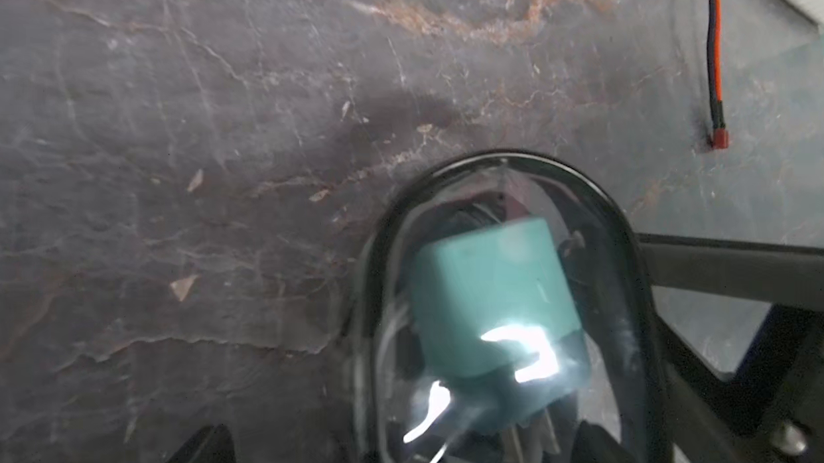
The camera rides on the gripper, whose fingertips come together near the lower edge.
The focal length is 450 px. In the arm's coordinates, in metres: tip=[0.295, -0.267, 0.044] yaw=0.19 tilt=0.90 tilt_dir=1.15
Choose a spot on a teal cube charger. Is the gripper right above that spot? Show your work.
Teal cube charger: at (495, 310)
Spot straight below the gripper: (326, 421)
Offset right in the image ≈ 0.021 m
Offset up in the image ≈ 0.028 m
Image right, in the arm's axes = (cos(yaw), sin(yaw)) = (cos(0.19), sin(0.19)) = (0.982, 0.189)
Image up, in the arm's axes = (-sin(yaw), cos(yaw)) = (-0.189, 0.982)
Move = offset right · image right + offset up · image up = 0.021 · (0.982, 0.189) + 0.028 · (-0.189, 0.982) = (0.015, 0.031) m
Target = tip + move = (0.295, -0.267) + (0.015, 0.031) = (0.310, -0.236) m
Distance to move = √(0.015² + 0.031²) = 0.034 m
Lined up (within 0.02 m)? 0.034 ≥ 0.02, so no
